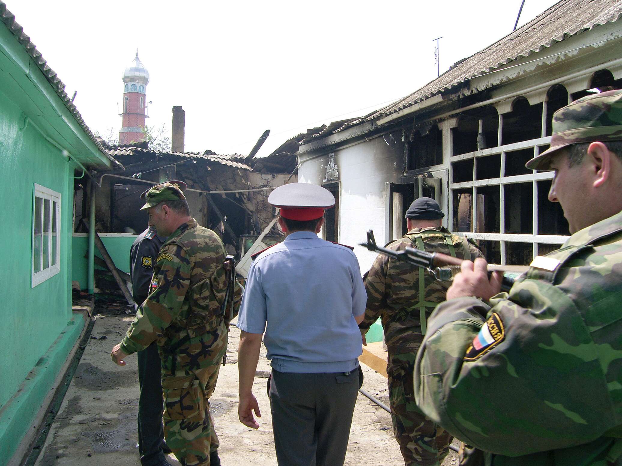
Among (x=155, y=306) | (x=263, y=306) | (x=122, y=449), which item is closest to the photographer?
(x=263, y=306)

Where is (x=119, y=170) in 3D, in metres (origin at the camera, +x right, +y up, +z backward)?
(-4.09, 1.34, -9.52)

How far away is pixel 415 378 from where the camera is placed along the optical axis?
116cm

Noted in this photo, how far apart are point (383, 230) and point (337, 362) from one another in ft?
14.7

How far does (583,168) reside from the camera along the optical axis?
1074 mm

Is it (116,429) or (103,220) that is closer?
(116,429)

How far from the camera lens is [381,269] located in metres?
2.97

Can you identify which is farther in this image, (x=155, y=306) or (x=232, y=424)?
(x=232, y=424)

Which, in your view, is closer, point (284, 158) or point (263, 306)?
point (263, 306)

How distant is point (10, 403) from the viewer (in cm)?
359

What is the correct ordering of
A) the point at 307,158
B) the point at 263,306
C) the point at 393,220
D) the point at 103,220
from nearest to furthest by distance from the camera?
the point at 263,306 < the point at 393,220 < the point at 307,158 < the point at 103,220

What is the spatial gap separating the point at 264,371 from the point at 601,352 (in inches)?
196

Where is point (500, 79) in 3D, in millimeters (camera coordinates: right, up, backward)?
(1800, 1461, -4234)

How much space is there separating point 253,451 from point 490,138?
468cm

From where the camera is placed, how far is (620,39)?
3219 mm

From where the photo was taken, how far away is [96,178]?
1047cm

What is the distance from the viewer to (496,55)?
5.80 meters

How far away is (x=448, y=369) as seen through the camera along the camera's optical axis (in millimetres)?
1012

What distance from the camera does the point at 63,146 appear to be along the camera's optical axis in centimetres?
629

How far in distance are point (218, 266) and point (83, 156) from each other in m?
5.82

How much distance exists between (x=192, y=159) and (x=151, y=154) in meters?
1.07

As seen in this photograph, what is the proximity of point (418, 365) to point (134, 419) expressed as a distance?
3829 millimetres

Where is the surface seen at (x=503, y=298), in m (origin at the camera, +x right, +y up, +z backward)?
(0.47, -0.16, -1.08)
